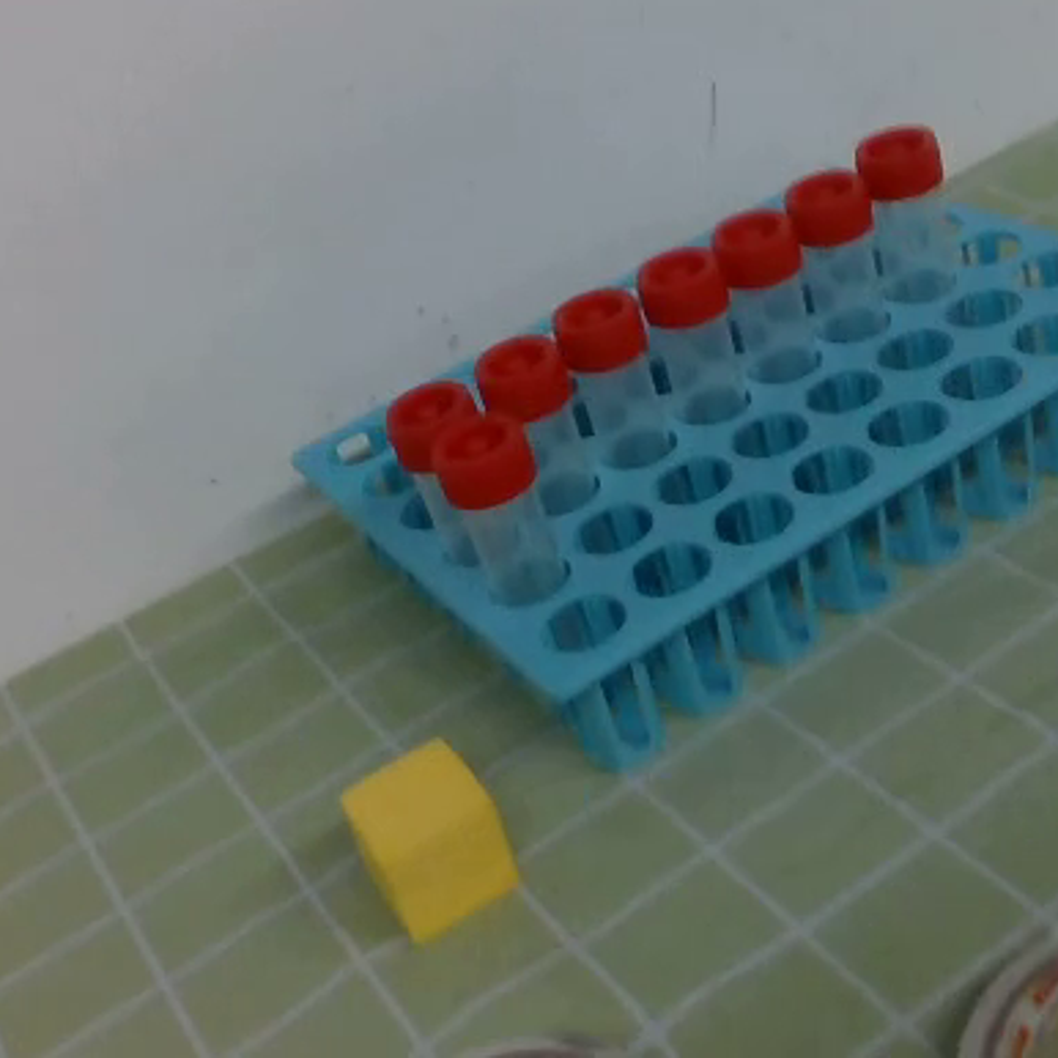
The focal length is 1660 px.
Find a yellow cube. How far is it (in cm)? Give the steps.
Pixel: (423, 818)
Endpoints: (389, 767), (472, 908)
Apparent size = sqrt((472 - 389)**2 + (908 - 767)**2) = 164 px
Physical size ~ 4.8 cm
Depth = focal length * physical size / apparent size = 1660 * 4.8 / 164 = 48.6 cm
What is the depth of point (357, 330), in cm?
68.1
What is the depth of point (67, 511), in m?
0.652
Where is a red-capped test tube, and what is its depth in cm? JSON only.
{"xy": [519, 374], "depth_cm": 54.1}
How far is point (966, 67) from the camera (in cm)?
78.8
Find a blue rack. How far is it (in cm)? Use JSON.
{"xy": [708, 557], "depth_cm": 53.6}
